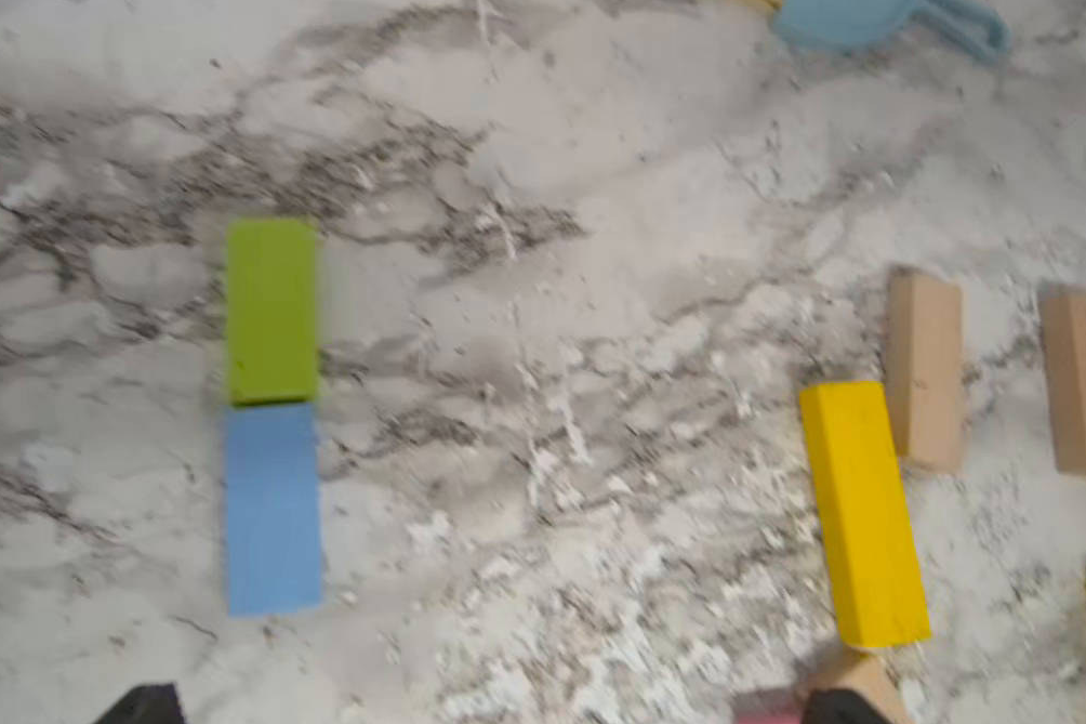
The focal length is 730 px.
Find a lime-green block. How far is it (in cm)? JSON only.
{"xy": [272, 272], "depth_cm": 25.1}
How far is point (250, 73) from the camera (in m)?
0.285
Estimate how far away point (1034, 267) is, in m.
0.346
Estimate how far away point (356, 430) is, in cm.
25.9
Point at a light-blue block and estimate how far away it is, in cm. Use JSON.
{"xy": [272, 447], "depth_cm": 23.7}
